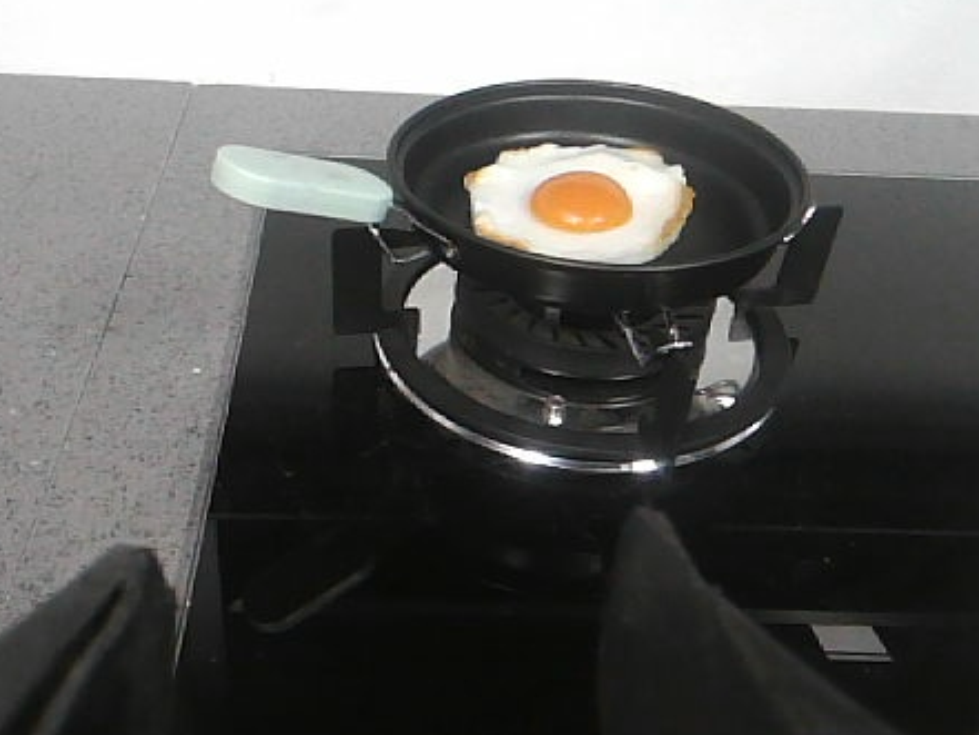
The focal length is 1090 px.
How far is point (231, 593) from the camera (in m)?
0.365
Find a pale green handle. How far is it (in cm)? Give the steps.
Position in the image: (260, 176)
Edge pixels: (211, 170), (391, 199)
Size in the image = sqrt((391 - 211)^2 + (199 - 170)^2) = 182 px
True size: about 6.4 cm
Distance = focal length * true size / size in the image = 1090 * 6.4 / 182 = 38.3 cm
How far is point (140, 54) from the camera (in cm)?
69.0
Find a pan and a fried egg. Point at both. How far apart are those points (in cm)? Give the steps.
Pan: pixel (749, 180), depth: about 44.8 cm
Fried egg: pixel (580, 203), depth: about 42.8 cm
Gap in the image plane: about 7.3 cm
Depth gap = 44.8 - 42.8 = 2.0 cm
Total distance = sqrt(gap in the image plane^2 + depth gap^2) = sqrt(7.3^2 + 2.0^2) = 7.6 cm
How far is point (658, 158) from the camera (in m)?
0.471
